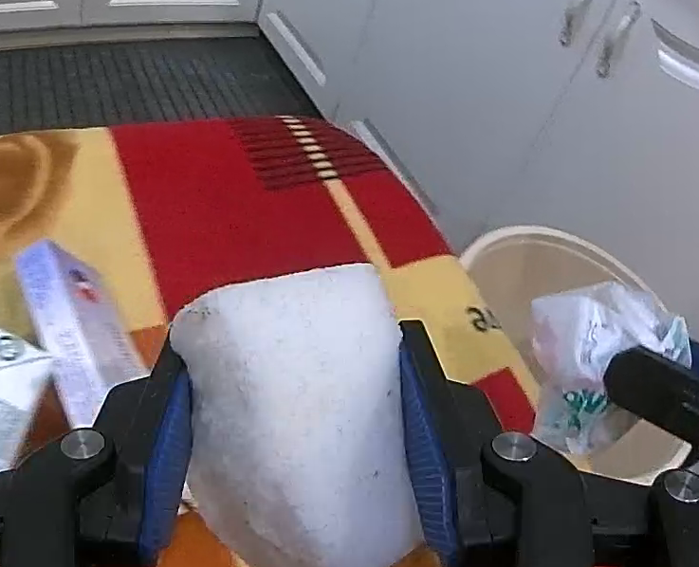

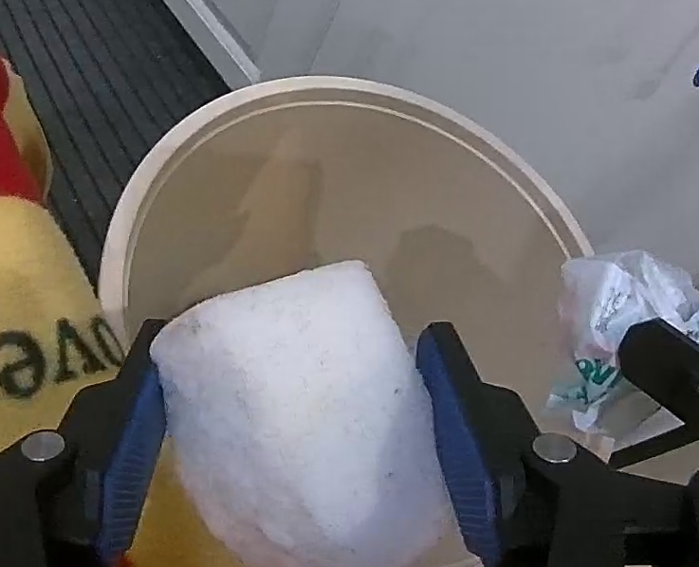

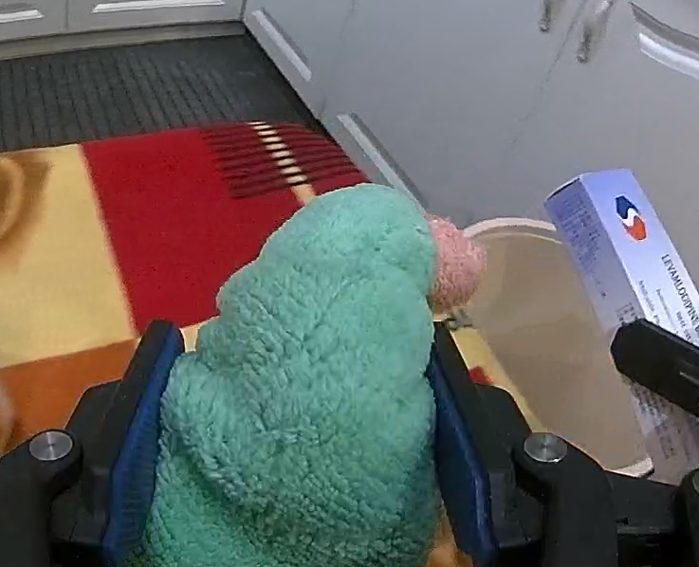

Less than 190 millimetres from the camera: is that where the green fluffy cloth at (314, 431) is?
yes
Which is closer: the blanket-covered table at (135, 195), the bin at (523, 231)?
the blanket-covered table
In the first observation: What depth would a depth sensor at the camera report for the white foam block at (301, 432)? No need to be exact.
92 millimetres or so.
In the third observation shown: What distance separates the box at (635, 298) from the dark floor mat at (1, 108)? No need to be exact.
My estimate is 1273 millimetres.
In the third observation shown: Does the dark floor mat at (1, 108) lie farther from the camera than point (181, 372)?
yes
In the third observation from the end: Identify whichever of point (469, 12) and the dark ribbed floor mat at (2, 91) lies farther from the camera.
The dark ribbed floor mat at (2, 91) lies farther out.
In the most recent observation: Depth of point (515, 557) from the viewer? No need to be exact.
I'd say 69 millimetres.
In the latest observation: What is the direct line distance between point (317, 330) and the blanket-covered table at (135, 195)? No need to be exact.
Best guess: 285 millimetres.
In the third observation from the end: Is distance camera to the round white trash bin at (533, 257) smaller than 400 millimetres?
no
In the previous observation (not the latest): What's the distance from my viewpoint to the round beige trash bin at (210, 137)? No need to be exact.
Depth: 273 millimetres.
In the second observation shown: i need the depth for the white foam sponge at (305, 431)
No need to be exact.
Depth: 103 millimetres.
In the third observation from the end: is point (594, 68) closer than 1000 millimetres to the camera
yes
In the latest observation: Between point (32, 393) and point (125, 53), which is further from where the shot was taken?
Point (125, 53), I'd say.
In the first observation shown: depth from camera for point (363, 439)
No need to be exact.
Point (363, 439) sits about 99 millimetres away.
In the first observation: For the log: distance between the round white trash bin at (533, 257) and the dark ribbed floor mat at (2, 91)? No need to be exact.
Just about 1115 millimetres.
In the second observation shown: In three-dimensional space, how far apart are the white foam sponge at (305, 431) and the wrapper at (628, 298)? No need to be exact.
108 millimetres
